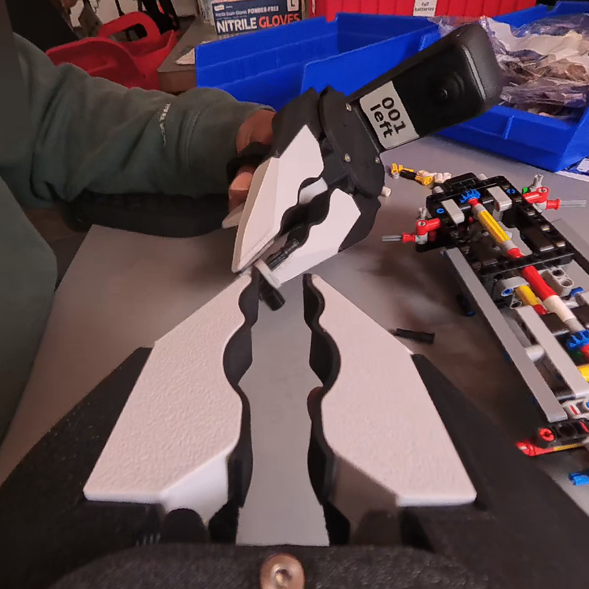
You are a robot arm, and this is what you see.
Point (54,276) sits 29.7 centimeters from the camera.
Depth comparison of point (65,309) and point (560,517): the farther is point (65,309).
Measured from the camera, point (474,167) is 43.1 centimeters away.
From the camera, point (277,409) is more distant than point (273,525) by 4.5 centimeters.
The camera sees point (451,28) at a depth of 46.0 centimeters.
